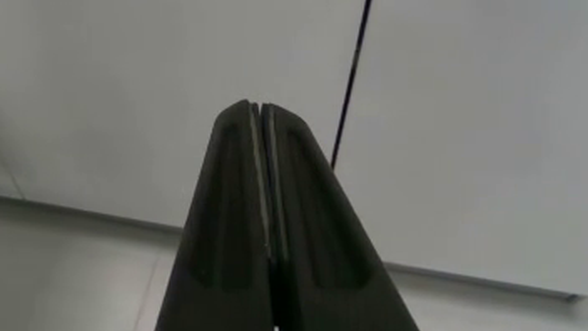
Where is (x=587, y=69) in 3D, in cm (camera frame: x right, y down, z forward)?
(21.2, -7.2, 42.6)

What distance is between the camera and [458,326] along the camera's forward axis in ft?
2.363

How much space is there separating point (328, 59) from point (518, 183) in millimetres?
224

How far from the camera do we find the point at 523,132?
48.5 centimetres

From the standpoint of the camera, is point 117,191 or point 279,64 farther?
point 117,191

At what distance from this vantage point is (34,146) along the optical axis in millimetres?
599

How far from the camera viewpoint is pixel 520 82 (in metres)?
0.444

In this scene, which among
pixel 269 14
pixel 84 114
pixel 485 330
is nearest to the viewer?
pixel 269 14

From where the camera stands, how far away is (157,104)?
519 mm

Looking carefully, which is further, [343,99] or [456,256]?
[456,256]

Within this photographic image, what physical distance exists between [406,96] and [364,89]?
0.113ft

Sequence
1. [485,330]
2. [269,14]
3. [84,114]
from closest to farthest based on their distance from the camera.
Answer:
[269,14] → [84,114] → [485,330]

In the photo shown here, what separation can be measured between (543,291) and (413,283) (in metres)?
0.164

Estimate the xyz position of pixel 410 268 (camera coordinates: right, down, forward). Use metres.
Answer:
(0.148, 0.132, 0.748)

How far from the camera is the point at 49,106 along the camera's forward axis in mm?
539

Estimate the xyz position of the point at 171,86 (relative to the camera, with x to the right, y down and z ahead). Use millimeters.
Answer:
(-114, -75, 496)

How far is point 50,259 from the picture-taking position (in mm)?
755

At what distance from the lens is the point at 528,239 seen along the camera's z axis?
60.5 cm

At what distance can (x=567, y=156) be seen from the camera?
50.2cm

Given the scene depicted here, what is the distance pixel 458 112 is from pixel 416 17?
4.15 inches

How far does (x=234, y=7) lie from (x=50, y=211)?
0.534 meters
